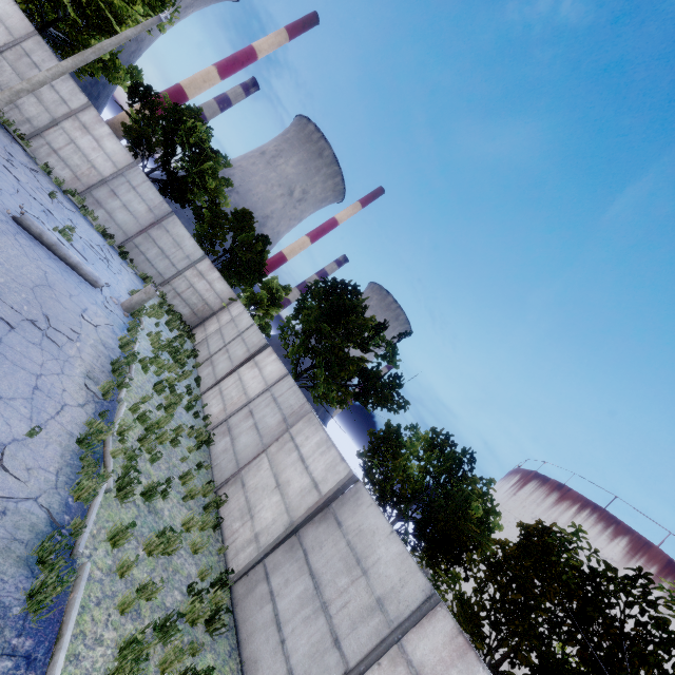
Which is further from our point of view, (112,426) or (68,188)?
(68,188)

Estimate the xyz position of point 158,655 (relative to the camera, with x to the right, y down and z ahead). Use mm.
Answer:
(-2640, 4696, 4984)

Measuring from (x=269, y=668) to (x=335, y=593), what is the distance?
1628 mm

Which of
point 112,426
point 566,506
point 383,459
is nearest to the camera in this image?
point 112,426

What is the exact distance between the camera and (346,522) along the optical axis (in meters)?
7.45

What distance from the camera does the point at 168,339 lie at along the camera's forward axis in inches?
622

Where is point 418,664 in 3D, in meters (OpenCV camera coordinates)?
(1.24, 5.05, 5.20)

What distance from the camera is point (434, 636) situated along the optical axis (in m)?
5.37

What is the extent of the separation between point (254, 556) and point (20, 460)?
16.7 feet

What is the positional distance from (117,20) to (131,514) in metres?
24.3

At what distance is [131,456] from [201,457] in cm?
376

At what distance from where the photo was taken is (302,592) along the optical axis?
6781 mm

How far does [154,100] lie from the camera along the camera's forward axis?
74.5ft

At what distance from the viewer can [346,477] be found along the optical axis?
7.99 meters

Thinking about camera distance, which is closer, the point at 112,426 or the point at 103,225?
the point at 112,426

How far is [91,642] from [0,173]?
1454 cm

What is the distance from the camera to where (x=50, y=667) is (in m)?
3.70

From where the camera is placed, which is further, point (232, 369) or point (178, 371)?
point (232, 369)

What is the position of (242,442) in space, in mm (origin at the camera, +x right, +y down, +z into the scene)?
(-3164, 3479, 11188)

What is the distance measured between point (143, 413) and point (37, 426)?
3.35 meters

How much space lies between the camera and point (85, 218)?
57.2 feet

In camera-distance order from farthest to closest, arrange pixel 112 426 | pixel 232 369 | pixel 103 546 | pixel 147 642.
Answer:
pixel 232 369 > pixel 112 426 > pixel 103 546 > pixel 147 642

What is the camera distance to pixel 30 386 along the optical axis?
6238mm
